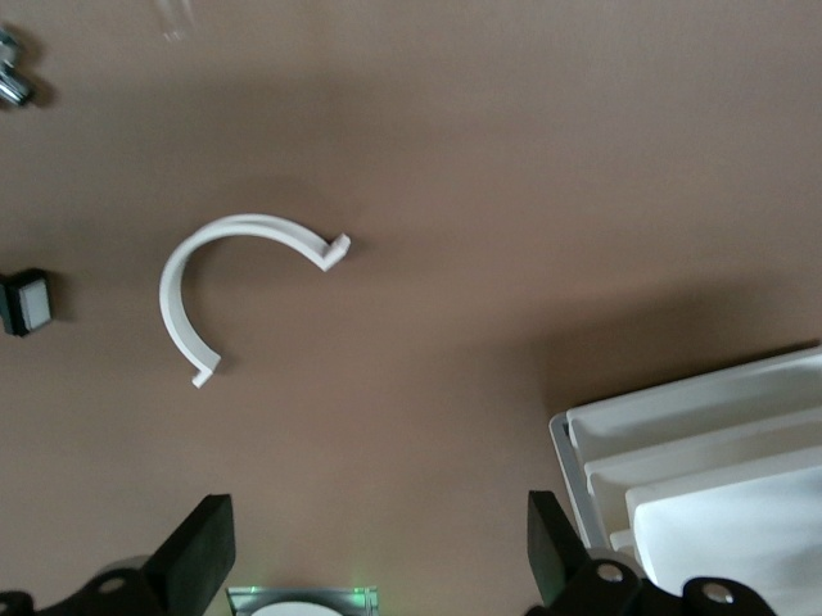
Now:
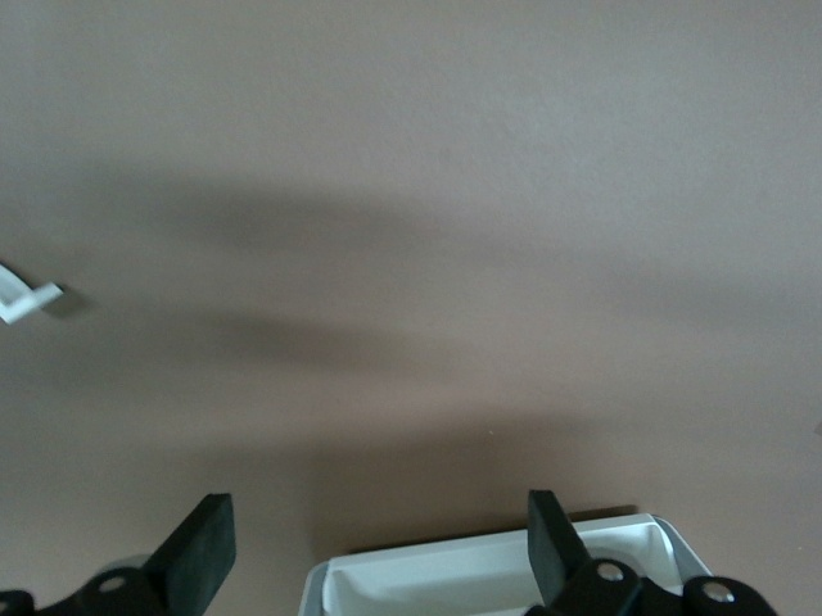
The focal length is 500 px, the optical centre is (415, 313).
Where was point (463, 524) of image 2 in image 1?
[668, 372]
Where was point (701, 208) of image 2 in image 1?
out of view
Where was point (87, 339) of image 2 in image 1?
[370, 273]
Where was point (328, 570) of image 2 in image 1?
[567, 419]
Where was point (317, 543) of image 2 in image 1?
[550, 402]
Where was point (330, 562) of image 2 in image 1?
[567, 413]
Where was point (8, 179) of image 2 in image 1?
[301, 158]
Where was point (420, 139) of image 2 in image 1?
[638, 54]
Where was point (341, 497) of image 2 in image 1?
[569, 364]
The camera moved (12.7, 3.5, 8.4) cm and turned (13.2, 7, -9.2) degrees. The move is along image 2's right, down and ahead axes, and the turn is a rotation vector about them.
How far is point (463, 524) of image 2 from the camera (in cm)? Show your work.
Match in image 1: (668, 372)
Lens distortion: small
Without the rotation = (668, 372) rotated by (-13.2, -7, 9.2) degrees = (587, 524)
Parallax in x = 587 − 463 = 124 px
Pixels from centre = 587 − 415 = 172 px
Depth = (focal length × move right − pixels from centre × move ahead) ÷ parallax = (500 × 12.7 − 172 × 8.4) ÷ 124 = (6350 − 1444.8) ÷ 124 = 4905.2 ÷ 124 = 39.6 cm
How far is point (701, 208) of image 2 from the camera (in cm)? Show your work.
Match in image 1: out of view, so can't triangulate
Depth ≈ 32.7 cm
